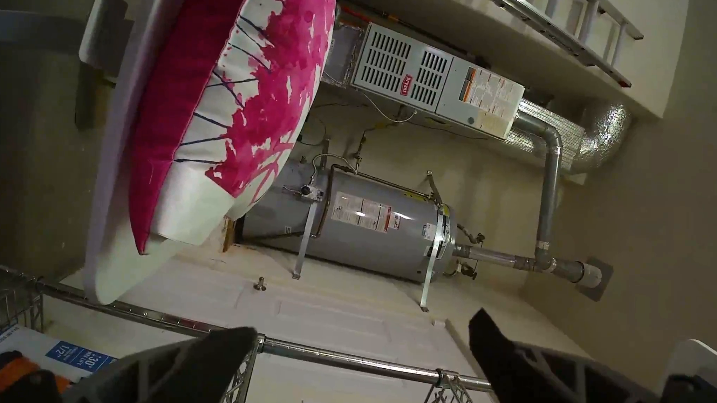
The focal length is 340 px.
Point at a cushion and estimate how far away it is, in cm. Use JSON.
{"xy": [230, 90], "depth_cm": 30.7}
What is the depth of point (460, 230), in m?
2.708
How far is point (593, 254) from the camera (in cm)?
243.4
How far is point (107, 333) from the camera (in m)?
1.099
